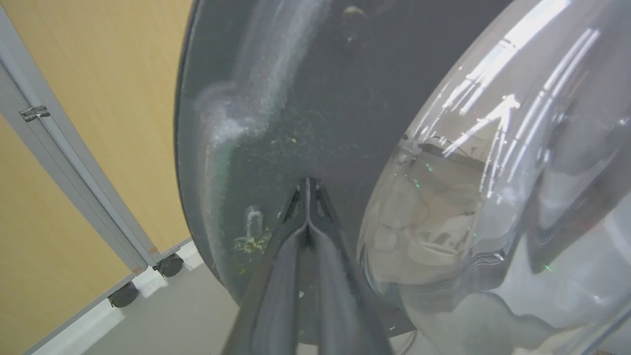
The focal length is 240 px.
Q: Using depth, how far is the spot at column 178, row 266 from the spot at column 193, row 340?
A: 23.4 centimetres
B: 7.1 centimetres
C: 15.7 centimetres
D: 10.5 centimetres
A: A
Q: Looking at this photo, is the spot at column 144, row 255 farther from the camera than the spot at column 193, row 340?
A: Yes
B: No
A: A
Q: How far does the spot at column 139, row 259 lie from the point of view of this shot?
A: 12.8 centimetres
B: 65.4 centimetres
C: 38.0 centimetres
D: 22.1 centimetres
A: B
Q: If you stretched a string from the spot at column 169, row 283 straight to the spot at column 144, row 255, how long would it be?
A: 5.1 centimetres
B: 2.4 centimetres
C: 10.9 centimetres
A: C
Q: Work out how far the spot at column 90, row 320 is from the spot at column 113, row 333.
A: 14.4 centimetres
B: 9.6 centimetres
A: B
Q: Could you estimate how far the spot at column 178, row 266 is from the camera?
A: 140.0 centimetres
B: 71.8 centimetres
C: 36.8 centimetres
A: B
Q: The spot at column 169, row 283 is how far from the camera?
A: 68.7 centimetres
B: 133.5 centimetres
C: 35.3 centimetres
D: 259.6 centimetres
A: A
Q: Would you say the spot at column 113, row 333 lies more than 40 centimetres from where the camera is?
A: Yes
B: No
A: A
